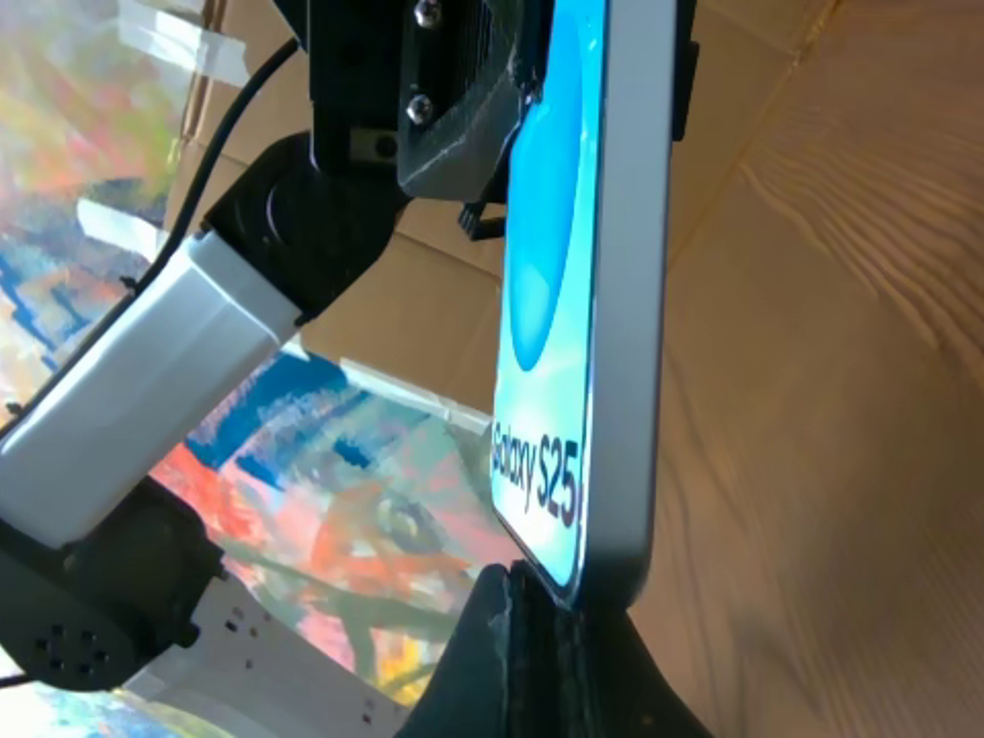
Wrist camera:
Lateral offset, tool tip to the phone? I need it in cm.
Right: 0.6 centimeters
What up/down adjustment of the end effector, in its own frame, centers it on the phone? I need it in cm.
Up: 3.2 centimeters
